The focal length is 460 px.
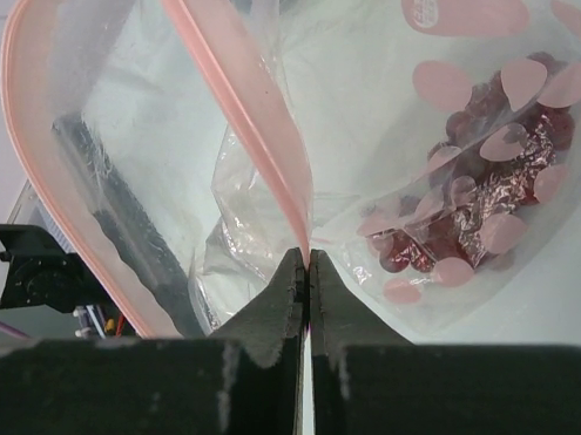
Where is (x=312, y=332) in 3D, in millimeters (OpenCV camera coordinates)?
(4, 22, 89)

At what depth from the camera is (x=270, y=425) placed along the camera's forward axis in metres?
0.052

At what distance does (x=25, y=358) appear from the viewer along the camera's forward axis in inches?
1.38

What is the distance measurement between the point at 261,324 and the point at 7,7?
685 mm

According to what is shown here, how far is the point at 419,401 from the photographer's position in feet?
0.104

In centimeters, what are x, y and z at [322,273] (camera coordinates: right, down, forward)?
(0.8, 1.4, 12.1)

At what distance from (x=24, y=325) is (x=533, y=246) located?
0.716 m

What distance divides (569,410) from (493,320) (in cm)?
32.7

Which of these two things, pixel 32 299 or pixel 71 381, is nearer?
pixel 71 381

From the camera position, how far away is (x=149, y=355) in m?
0.035

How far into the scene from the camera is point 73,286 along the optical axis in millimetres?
509

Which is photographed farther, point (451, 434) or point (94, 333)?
point (94, 333)

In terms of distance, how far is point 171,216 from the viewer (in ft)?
1.845

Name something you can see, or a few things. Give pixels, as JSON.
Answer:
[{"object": "zipper", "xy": [245, 99]}]

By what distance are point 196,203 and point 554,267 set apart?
380 mm

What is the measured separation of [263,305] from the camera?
0.325ft

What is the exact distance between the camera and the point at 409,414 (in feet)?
0.102
